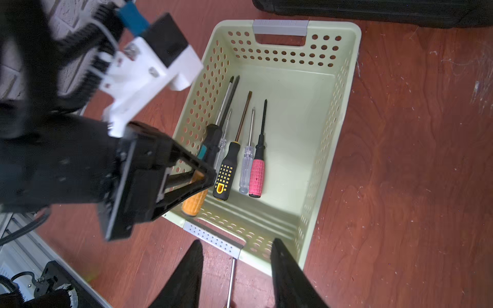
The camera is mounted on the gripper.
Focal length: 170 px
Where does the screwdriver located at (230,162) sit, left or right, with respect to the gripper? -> Left
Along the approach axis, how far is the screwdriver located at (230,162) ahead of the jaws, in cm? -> 18.9 centimetres
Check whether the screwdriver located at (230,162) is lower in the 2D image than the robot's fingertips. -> No
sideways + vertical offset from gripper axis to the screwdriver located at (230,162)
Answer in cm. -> 1.9 centimetres left, 5.5 centimetres down
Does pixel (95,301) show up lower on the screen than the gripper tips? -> Yes
